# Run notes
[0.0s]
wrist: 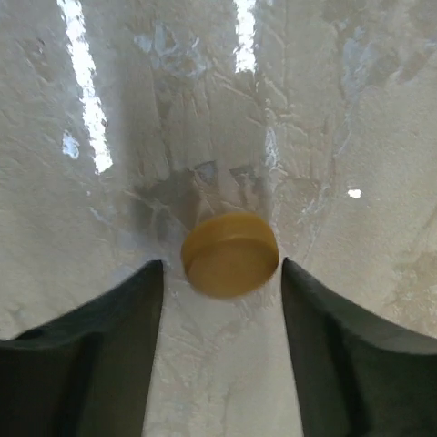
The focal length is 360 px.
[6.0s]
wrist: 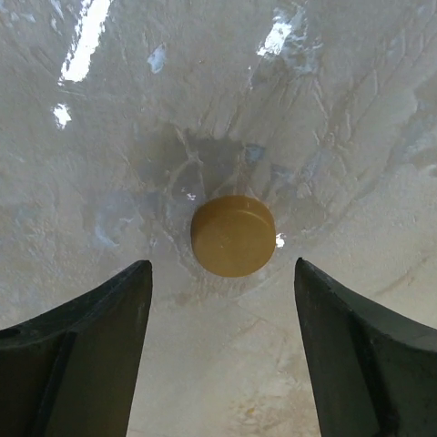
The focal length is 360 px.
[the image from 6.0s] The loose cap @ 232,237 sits 2 centimetres from the gripper's fingertips.
